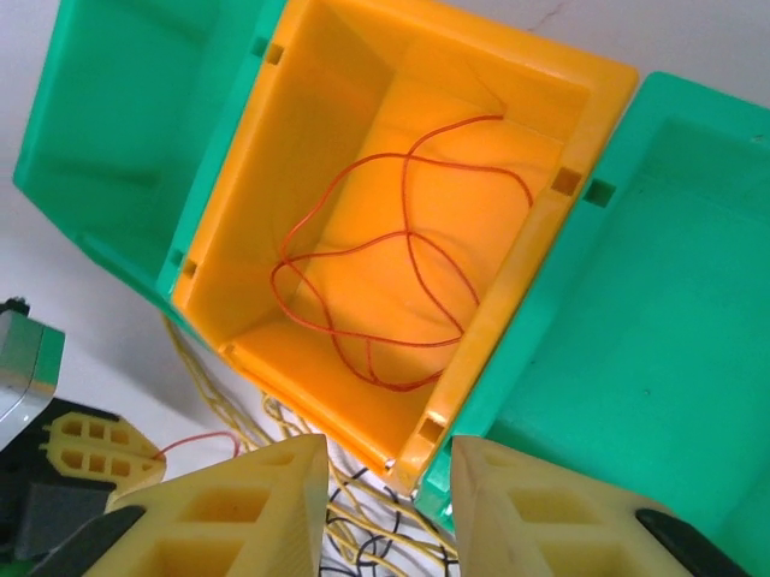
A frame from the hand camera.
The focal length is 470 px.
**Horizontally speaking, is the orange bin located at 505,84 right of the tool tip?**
Yep

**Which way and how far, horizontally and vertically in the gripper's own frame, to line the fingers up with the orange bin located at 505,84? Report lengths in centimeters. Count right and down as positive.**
4.1, -6.2

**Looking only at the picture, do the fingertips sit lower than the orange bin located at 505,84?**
Yep

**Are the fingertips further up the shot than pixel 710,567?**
Yep

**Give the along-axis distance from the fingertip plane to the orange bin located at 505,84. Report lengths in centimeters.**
11.4

